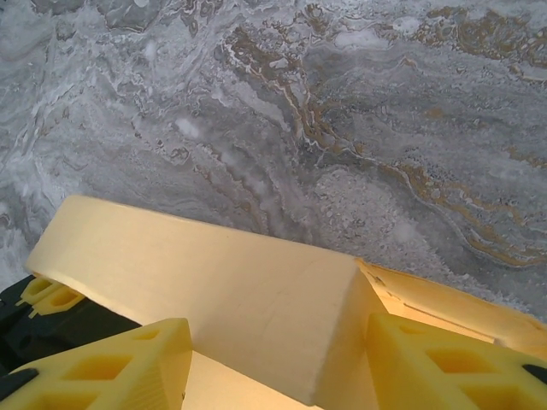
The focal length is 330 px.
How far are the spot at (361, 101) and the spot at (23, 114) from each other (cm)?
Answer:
Estimated: 45.6 centimeters.
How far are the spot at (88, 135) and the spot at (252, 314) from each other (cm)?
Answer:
Estimated: 35.6 centimeters.
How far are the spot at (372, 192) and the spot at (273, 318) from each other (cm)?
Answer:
Estimated: 14.3 centimeters.
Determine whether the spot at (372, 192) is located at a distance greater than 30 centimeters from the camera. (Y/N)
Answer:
N
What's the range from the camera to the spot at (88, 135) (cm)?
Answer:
Estimated at 36.5 centimeters.
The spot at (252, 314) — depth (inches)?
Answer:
The spot at (252, 314) sits about 3.6 inches away.
